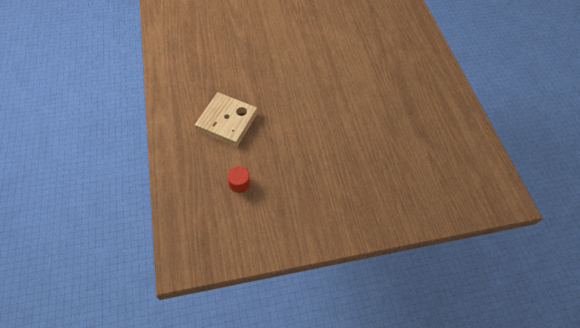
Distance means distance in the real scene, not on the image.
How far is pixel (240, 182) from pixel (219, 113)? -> 160 mm
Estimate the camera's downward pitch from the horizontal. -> 60 deg
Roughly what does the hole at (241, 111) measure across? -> 21 mm
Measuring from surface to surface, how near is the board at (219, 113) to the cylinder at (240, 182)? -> 57 mm
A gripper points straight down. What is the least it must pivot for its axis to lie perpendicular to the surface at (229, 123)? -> 0 deg
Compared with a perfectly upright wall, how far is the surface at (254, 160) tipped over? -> 90 deg
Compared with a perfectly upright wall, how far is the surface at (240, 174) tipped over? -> 90 deg
